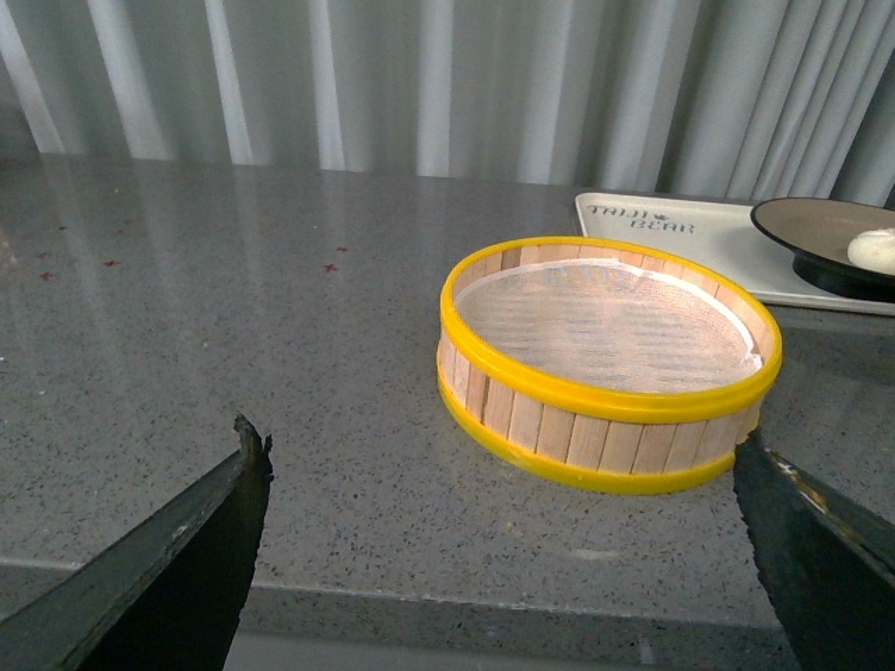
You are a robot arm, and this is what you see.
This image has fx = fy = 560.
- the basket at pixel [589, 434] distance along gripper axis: 154 millimeters.
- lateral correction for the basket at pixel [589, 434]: Right.
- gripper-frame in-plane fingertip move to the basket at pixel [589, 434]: Right: 67 millimeters and down: 119 millimeters.
